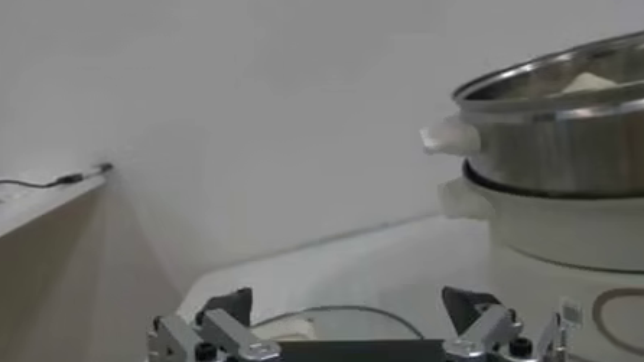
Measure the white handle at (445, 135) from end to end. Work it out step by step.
Real size ≈ 5.3 cm
Endpoints: (420, 135), (480, 135)
Size in the image = 480 - 420 = 60 px
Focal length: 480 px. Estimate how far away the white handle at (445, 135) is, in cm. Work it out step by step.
Depth = focal length * real size / size in the image = 480 * 5.3 / 60 = 42.4 cm
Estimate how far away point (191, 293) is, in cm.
73.7
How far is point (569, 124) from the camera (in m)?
0.30
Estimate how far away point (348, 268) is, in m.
0.66
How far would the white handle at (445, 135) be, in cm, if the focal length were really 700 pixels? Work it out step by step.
Depth = focal length * real size / size in the image = 700 * 5.3 / 60 = 61.8 cm
